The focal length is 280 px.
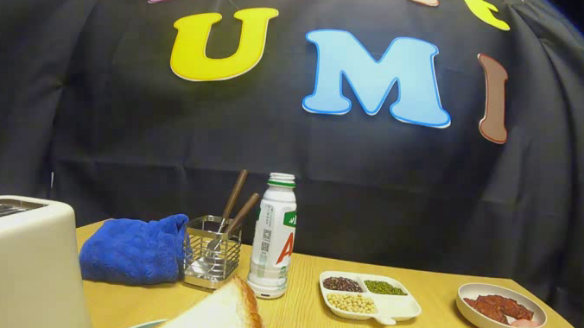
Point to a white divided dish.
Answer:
(369, 297)

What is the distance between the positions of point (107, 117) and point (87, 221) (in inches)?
15.24

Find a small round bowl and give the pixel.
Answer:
[500,309]

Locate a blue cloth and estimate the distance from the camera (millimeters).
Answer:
(134, 249), 346 millimeters

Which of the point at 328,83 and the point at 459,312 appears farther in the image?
the point at 328,83

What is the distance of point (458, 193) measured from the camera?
0.635 m

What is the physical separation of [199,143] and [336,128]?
342mm

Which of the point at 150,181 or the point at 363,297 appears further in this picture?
the point at 150,181

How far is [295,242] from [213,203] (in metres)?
0.230

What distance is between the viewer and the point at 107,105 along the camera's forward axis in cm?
74.6

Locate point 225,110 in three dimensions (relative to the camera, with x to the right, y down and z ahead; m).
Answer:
(-0.162, -0.161, 0.706)

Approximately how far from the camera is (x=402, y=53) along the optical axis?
668 mm

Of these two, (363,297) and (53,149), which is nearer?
(363,297)

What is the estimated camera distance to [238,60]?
72.1 cm

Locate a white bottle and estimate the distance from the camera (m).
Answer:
(273, 241), 0.379 m

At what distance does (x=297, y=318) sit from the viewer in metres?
0.325

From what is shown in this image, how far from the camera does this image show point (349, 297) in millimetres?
383

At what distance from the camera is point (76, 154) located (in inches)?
29.09

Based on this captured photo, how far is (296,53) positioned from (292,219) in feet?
1.757

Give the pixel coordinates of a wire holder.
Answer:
(212,254)

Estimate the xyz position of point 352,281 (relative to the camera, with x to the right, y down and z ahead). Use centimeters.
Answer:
(11.5, 23.1, 45.4)

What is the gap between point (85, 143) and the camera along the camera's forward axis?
2.427 ft
